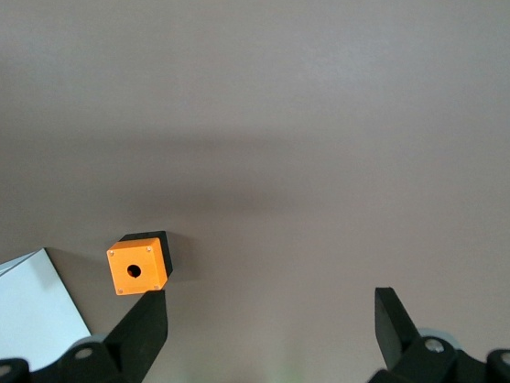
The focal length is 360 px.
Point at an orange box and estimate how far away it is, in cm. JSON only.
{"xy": [138, 268], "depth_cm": 57.3}
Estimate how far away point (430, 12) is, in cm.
53.9
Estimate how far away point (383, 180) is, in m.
0.593
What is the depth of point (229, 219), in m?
0.603
